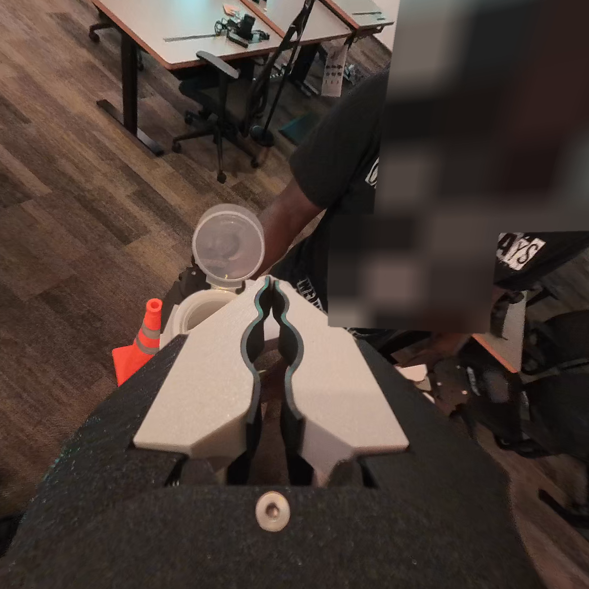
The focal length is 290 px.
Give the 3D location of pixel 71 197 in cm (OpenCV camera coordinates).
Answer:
(-130.0, -56.0, 162.6)

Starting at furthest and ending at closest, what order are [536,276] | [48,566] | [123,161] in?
[123,161] → [536,276] → [48,566]

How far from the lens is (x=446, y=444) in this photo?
65 mm

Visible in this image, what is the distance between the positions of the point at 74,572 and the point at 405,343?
727mm

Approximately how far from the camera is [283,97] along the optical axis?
330.7cm

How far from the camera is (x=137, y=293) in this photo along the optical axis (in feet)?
5.023

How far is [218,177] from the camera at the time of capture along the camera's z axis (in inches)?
86.36

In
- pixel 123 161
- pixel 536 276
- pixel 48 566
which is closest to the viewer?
pixel 48 566

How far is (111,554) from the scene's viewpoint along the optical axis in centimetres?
4.1

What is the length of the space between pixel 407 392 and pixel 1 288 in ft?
5.969

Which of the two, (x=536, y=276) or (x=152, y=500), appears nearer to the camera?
(x=152, y=500)

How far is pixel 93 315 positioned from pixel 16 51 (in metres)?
2.068

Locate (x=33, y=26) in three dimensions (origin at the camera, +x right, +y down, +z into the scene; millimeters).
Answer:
(-1952, -1990, 2134)

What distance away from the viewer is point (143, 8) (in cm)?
167.1

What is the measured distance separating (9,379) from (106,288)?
560mm

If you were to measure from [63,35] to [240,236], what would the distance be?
3245 millimetres

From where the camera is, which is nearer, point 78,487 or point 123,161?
point 78,487

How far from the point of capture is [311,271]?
0.682 meters

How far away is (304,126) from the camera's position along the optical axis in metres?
3.172

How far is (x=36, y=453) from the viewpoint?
1.041 meters

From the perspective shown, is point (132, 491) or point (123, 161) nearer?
point (132, 491)

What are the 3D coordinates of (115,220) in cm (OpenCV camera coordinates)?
(-107.4, -43.7, 168.0)

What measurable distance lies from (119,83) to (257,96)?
1.195 metres
